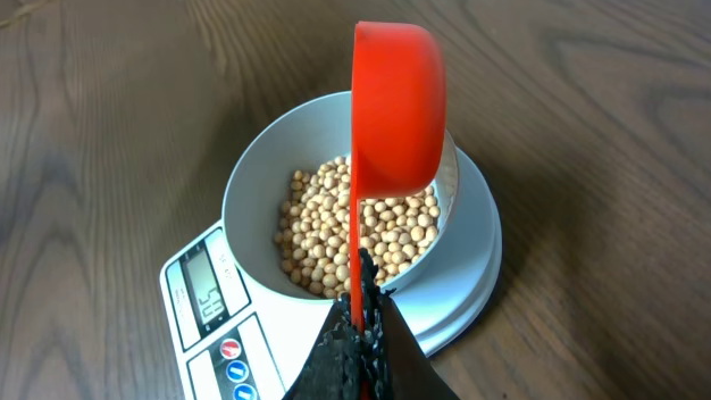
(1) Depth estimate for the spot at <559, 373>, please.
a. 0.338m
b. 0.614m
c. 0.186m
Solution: c.
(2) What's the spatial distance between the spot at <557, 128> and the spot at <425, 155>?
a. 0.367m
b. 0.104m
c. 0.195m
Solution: c.
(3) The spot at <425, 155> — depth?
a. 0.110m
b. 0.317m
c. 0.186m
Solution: a.
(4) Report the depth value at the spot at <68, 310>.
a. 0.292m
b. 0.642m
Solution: a.
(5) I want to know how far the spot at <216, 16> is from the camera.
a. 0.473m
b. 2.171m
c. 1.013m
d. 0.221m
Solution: a.
